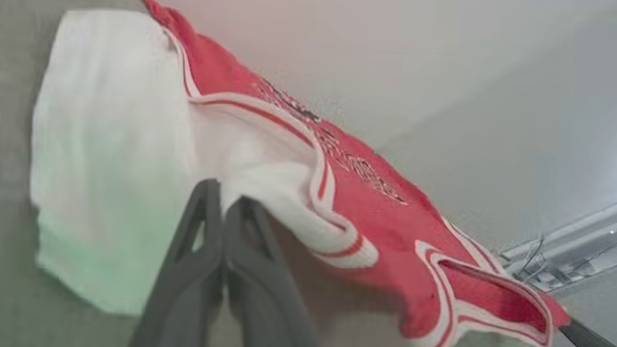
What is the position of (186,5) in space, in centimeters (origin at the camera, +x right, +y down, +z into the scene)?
(-12.5, -17.4, 42.8)

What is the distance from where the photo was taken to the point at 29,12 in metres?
0.187

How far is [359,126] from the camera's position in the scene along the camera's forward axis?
67.3cm

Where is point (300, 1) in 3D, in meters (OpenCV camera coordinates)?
(-0.008, -0.186, 0.466)

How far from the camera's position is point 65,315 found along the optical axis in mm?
129

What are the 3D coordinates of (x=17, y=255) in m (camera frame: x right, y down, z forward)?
(-0.089, 0.026, 0.125)

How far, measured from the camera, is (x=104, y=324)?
13.8cm

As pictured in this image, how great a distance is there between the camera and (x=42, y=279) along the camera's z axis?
128 millimetres

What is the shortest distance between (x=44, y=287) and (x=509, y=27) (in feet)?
1.994

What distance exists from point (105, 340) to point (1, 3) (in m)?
0.158

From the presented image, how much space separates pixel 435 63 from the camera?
1.978 feet

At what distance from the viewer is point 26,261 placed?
127 millimetres

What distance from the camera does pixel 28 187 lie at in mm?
139

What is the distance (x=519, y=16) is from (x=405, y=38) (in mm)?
148

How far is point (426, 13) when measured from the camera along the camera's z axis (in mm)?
529
